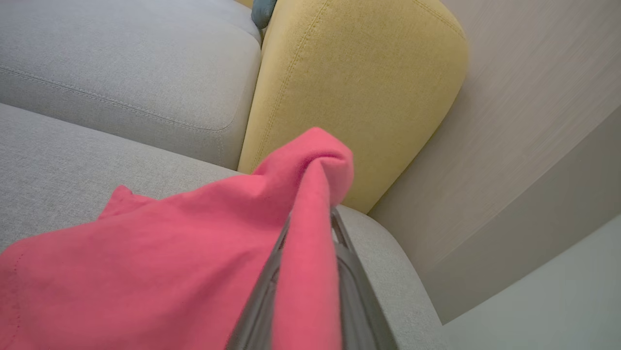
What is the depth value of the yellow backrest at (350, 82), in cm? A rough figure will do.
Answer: 35 centimetres.
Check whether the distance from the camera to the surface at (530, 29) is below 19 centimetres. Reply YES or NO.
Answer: NO.
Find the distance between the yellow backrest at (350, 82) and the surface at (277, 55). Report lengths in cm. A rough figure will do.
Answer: 13 centimetres.
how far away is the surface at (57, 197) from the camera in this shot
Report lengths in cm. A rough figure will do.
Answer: 18 centimetres.
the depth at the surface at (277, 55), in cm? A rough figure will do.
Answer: 38 centimetres.
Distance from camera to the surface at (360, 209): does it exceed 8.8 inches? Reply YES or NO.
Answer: YES.
